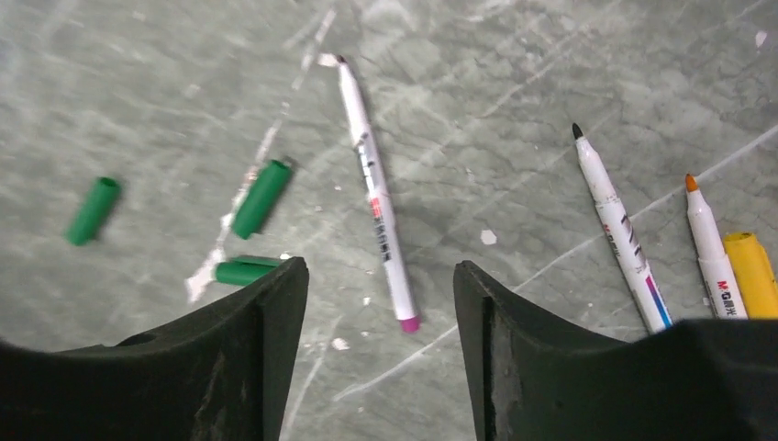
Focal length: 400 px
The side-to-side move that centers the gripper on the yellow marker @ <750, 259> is 14.8 cm right.
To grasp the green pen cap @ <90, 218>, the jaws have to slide left.
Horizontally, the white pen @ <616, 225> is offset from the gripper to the right.
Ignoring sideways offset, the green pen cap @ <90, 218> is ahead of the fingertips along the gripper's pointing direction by 5.8 cm.
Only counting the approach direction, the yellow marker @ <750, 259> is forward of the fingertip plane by 0.8 cm.
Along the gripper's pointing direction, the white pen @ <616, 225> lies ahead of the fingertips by 2.4 cm.
